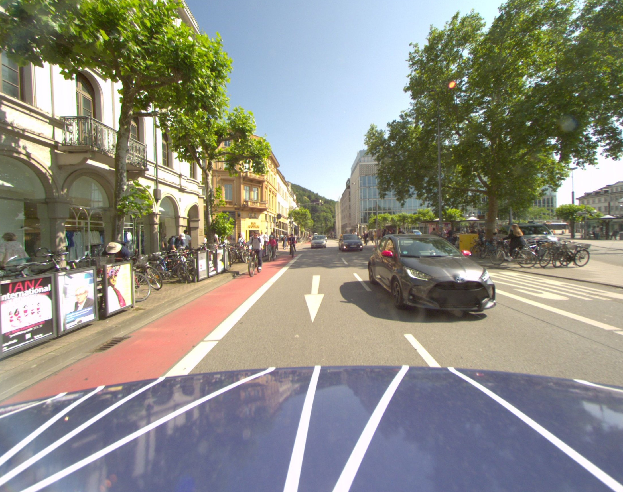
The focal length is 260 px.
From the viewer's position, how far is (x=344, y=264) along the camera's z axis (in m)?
13.5

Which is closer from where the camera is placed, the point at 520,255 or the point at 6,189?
the point at 6,189

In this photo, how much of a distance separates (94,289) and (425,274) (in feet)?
20.1

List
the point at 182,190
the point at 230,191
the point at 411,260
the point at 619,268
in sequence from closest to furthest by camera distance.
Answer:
1. the point at 411,260
2. the point at 619,268
3. the point at 182,190
4. the point at 230,191

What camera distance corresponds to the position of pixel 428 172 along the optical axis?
24694 mm

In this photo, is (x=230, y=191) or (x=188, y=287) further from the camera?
(x=230, y=191)

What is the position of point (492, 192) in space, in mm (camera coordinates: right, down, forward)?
(15402, -4566, 21511)

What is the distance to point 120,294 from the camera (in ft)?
16.9

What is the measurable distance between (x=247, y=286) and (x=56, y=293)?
5.27 metres

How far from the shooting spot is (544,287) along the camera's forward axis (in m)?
7.67

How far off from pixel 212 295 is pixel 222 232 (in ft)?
18.5

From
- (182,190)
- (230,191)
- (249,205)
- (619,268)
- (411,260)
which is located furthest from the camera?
(230,191)

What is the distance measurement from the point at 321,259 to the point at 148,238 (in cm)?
940

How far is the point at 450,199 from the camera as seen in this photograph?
948 inches

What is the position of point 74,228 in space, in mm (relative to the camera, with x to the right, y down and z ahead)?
(-9548, -711, 10697)

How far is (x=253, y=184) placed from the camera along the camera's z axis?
39028 millimetres

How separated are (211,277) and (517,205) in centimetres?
2430

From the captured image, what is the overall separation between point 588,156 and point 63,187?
1246 inches

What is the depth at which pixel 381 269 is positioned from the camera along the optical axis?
6.24 m

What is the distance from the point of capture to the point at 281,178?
59.4 meters

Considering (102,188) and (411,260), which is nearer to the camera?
(411,260)

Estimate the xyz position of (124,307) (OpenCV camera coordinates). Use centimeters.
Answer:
(-367, 119, 524)

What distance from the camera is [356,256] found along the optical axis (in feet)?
56.4
